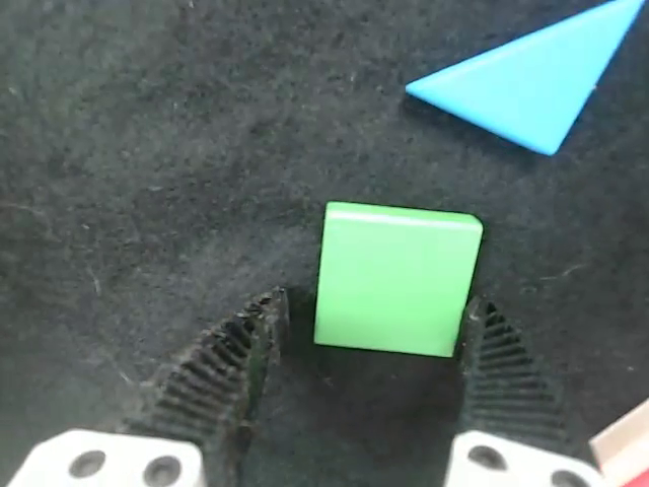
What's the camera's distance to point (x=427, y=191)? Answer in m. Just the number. 0.114
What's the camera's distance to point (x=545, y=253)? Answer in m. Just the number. 0.119
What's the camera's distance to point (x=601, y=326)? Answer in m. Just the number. 0.125
